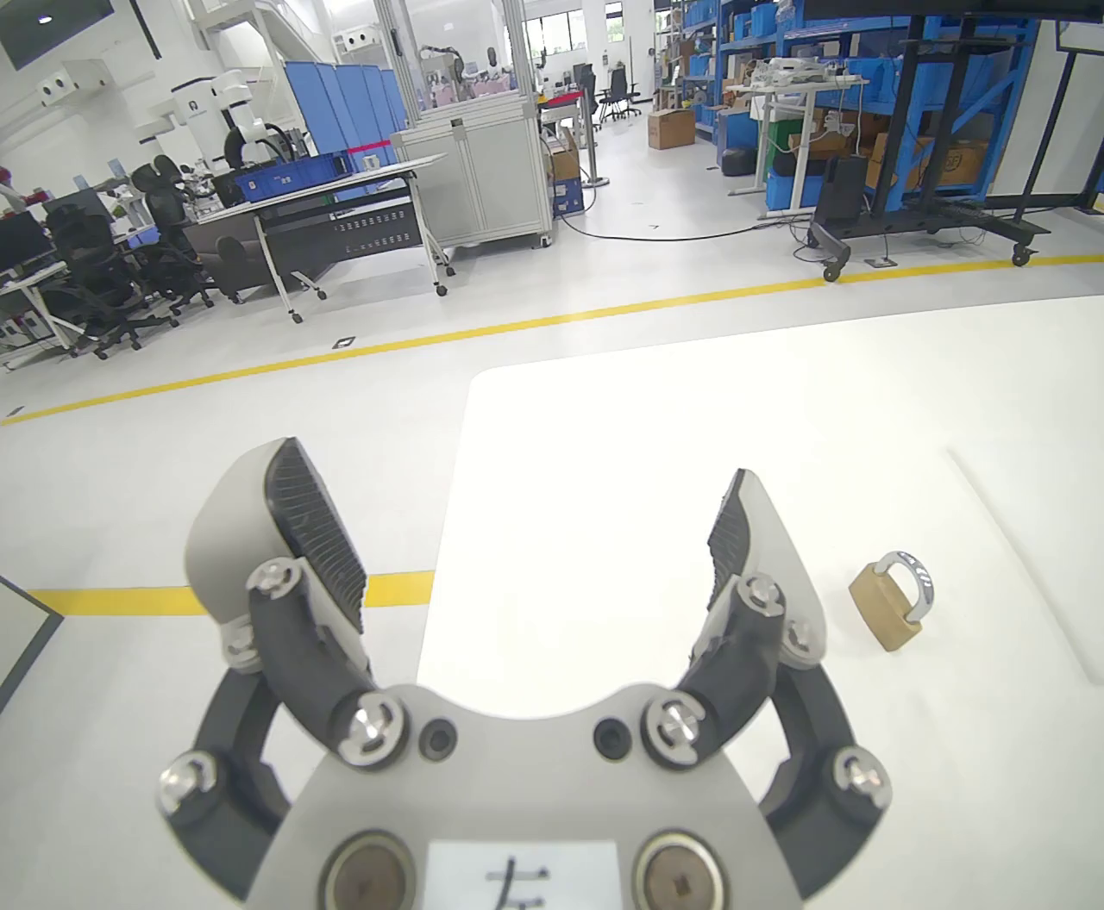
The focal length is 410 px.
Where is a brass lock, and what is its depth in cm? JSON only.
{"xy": [887, 611], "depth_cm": 23.4}
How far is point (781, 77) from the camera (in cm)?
211.1
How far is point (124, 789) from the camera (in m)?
0.872
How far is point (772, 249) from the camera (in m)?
2.308
